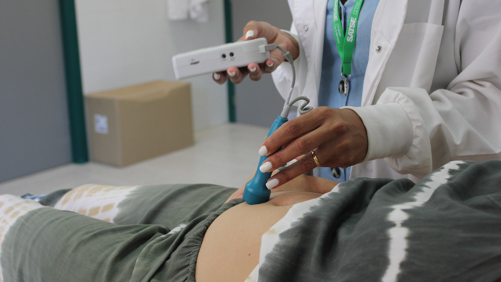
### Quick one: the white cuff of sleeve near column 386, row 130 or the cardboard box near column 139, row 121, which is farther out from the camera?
the cardboard box

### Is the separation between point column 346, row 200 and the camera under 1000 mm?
yes

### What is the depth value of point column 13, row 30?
approximately 171.8 cm

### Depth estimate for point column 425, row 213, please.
approximately 53.8 cm

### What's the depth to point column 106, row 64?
approximately 203.1 cm

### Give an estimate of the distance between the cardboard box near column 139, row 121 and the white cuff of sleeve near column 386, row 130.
approximately 135.1 cm

